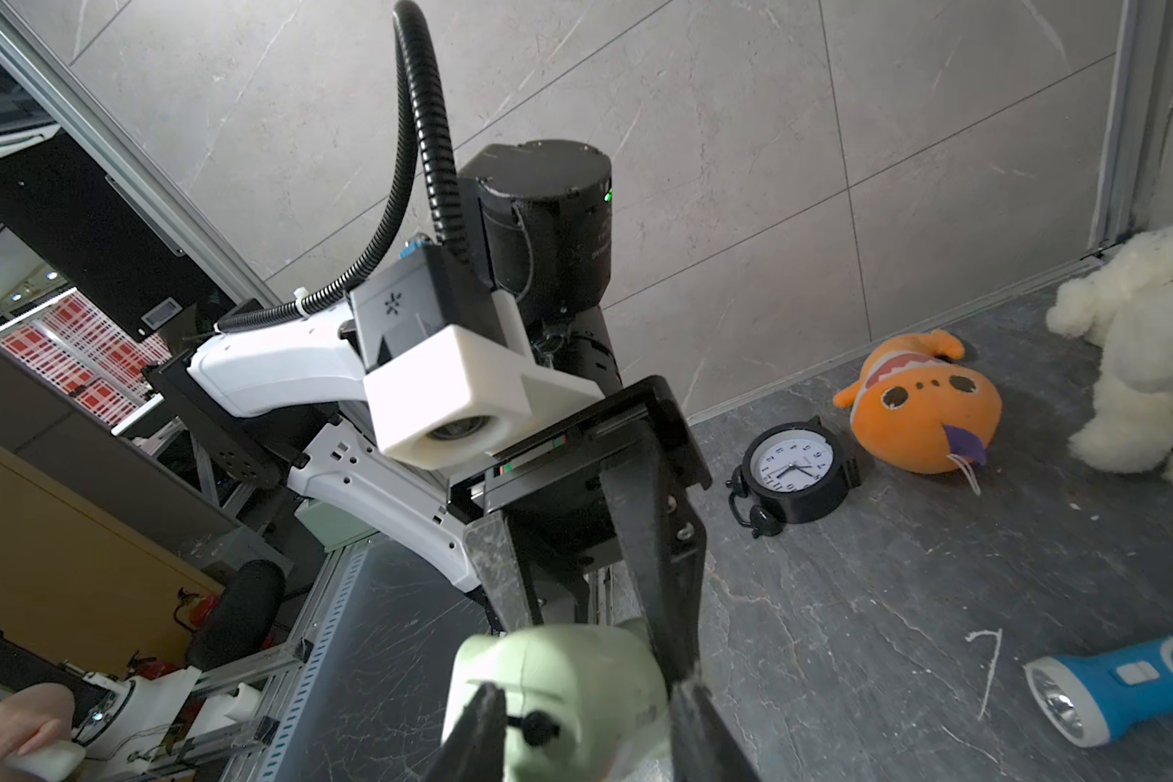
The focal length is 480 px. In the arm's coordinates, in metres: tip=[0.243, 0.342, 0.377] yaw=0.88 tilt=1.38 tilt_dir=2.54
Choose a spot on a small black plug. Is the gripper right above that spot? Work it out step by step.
Small black plug: pixel (539, 731)
Going straight down, the gripper lands at: (602, 709)
Error right in the image ≈ -0.011 m
Error up in the image ≈ -0.004 m
Image right, in the arm's axes = (cos(yaw), sin(yaw)) = (cos(0.88), sin(0.88)) = (0.637, 0.771)
Image up, in the arm's axes = (-sin(yaw), cos(yaw)) = (-0.771, 0.637)
Move = error right · image right + error up · image up = -0.011 · (0.637, 0.771) + (-0.004) · (-0.771, 0.637) = (-0.004, -0.011) m
New position = tip + move = (0.243, 0.342) + (-0.004, -0.011) = (0.239, 0.331) m
Distance to move = √((-0.004)² + (-0.011)²) = 0.012 m
Lined up (within 0.02 m)? 0.012 < 0.02, so yes
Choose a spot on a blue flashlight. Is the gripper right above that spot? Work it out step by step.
Blue flashlight: pixel (1156, 679)
Going straight down, the gripper lands at: (602, 709)
Error right in the image ≈ 0.226 m
Error up in the image ≈ 0.100 m
Image right, in the arm's axes = (cos(yaw), sin(yaw)) = (cos(0.88), sin(0.88)) = (0.637, 0.771)
Image up, in the arm's axes = (-sin(yaw), cos(yaw)) = (-0.771, 0.637)
Move = error right · image right + error up · image up = 0.226 · (0.637, 0.771) + 0.100 · (-0.771, 0.637) = (0.067, 0.238) m
New position = tip + move = (0.243, 0.342) + (0.067, 0.238) = (0.310, 0.580) m
Distance to move = √(0.067² + 0.238²) = 0.247 m
Lined up (within 0.02 m)? 0.247 ≥ 0.02, so no
